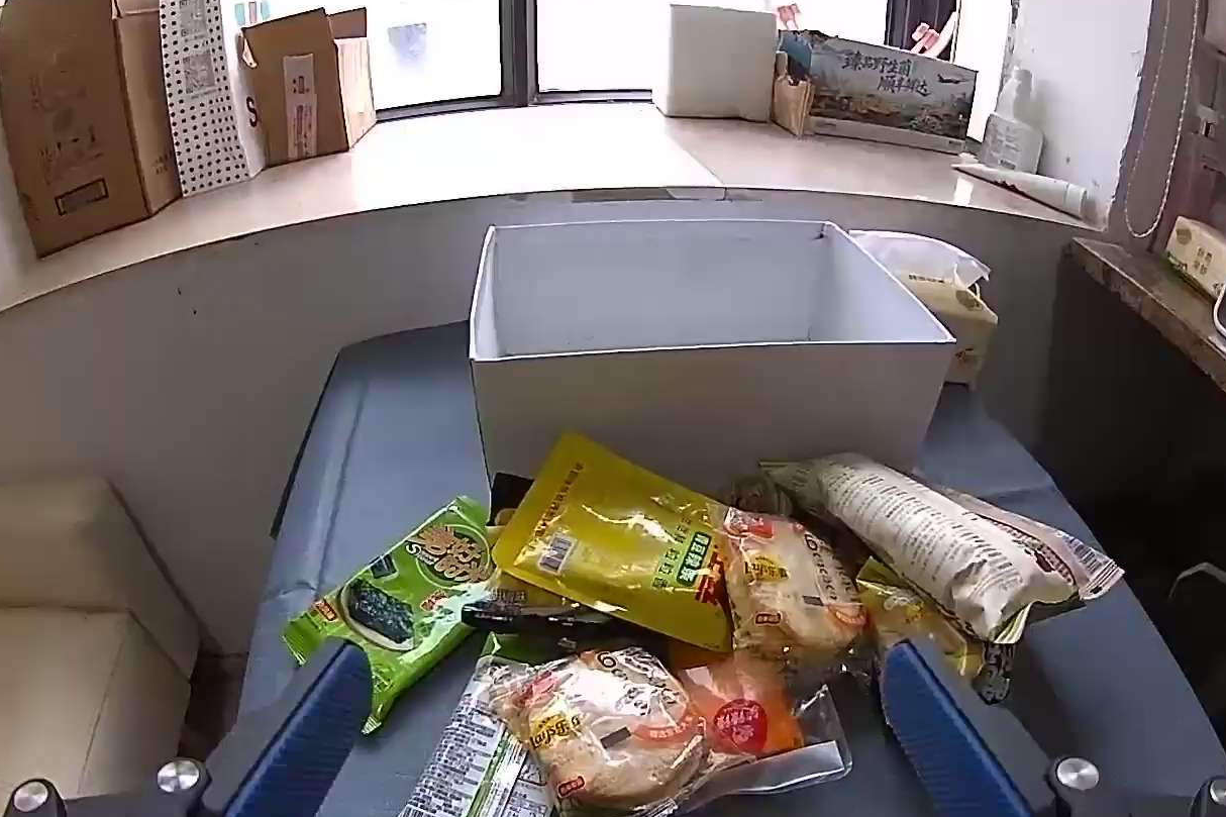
Of the right or left border of the picture, which does the green packet at 398,608 sit nearer to?
(1) right
(2) left
(2) left
After rotating the image 180 degrees, does the green packet at 398,608 appear to the left of the yellow pouch at 600,530?
(1) yes
(2) no
(2) no
